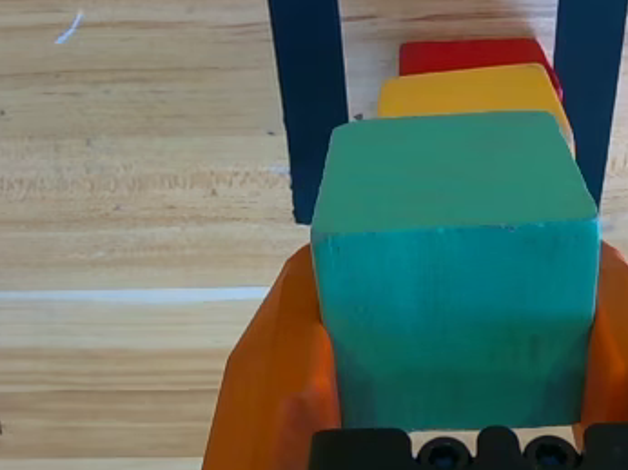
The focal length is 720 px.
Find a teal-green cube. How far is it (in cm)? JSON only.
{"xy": [456, 227], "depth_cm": 10.4}
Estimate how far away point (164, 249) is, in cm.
24.8
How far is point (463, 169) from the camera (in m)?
0.12
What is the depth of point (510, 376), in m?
0.12
